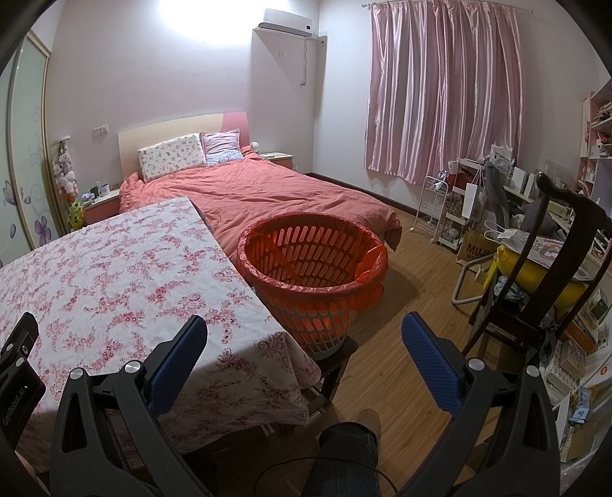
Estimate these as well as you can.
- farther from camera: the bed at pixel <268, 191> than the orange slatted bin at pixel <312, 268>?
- yes
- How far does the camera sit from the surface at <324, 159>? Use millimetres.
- Around 3176 mm.
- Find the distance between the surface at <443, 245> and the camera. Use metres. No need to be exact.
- Close to 1.88 m.
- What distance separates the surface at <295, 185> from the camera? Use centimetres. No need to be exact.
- It's roughly 158 cm from the lens.
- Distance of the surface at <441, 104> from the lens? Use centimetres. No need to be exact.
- The surface at <441, 104> sits about 167 cm away.
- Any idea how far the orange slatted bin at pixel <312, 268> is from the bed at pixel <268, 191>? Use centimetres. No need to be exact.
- ~99 cm
